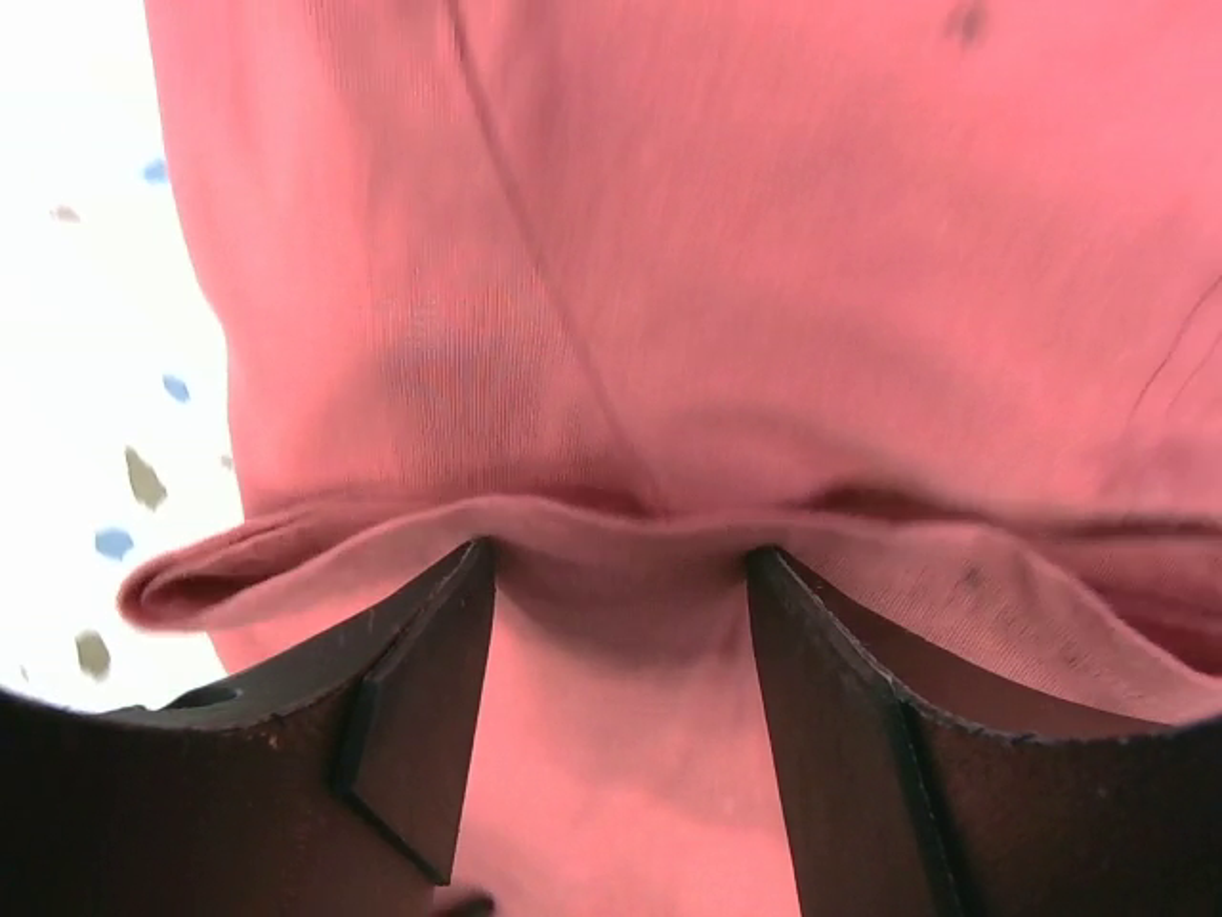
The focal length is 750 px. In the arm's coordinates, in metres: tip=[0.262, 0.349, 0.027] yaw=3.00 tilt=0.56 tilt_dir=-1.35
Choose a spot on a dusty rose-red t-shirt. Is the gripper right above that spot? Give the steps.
Dusty rose-red t-shirt: at (638, 291)
Where the gripper would land: (619, 560)
Gap right in the image ~ 0.003 m
Gap up in the image ~ 0.053 m
Image right, in the arm's axes = (cos(yaw), sin(yaw)) = (cos(3.00), sin(3.00)) = (-0.990, 0.141)
Image up, in the arm's axes = (-sin(yaw), cos(yaw)) = (-0.141, -0.990)
Move = gap right * image right + gap up * image up = 0.003 * (-0.990, 0.141) + 0.053 * (-0.141, -0.990) = (-0.010, -0.052) m
Goal = tip + move = (0.262, 0.349) + (-0.010, -0.052) = (0.252, 0.297) m
Distance to move = sqrt((-0.010)**2 + (-0.052)**2) = 0.053 m
Lined up (within 0.02 m)? 0.053 >= 0.02, so no
